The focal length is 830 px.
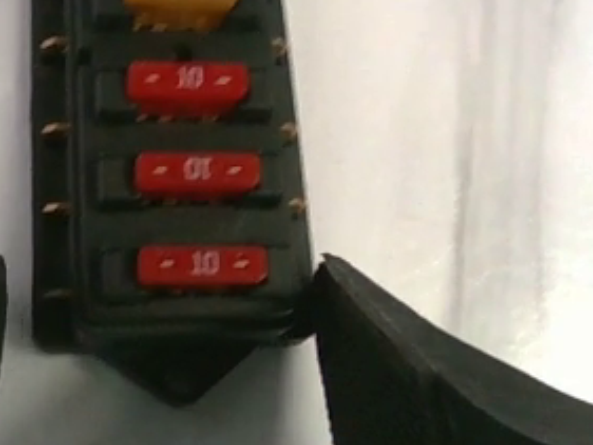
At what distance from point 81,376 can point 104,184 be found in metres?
0.039

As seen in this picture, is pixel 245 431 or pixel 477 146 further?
pixel 477 146

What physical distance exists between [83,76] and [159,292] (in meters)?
0.042

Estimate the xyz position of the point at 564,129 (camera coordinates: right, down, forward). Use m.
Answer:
(0.058, -0.021, 0.193)

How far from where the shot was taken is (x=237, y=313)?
13.9cm

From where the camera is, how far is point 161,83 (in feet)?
0.468

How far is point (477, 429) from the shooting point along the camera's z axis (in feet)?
0.258

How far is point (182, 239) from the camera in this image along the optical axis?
0.455ft

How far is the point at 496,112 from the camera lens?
0.623 feet

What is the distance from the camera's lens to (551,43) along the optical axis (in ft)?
0.650

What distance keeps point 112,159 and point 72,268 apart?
0.066ft

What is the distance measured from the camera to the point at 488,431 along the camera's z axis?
0.251 feet

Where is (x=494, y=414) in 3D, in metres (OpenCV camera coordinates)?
(0.017, 0.017, 0.078)

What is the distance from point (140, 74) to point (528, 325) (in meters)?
0.095

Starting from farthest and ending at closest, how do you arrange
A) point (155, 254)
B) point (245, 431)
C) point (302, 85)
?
1. point (302, 85)
2. point (245, 431)
3. point (155, 254)

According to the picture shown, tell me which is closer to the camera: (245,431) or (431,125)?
(245,431)

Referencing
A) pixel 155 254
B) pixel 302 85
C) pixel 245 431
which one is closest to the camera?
pixel 155 254

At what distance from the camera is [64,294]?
0.146 metres

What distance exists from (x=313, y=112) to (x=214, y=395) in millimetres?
63

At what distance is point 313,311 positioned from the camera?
144mm

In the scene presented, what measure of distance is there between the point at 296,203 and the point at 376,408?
51 millimetres

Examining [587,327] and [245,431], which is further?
[587,327]

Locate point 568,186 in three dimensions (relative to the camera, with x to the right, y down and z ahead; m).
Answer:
(0.058, -0.008, 0.190)
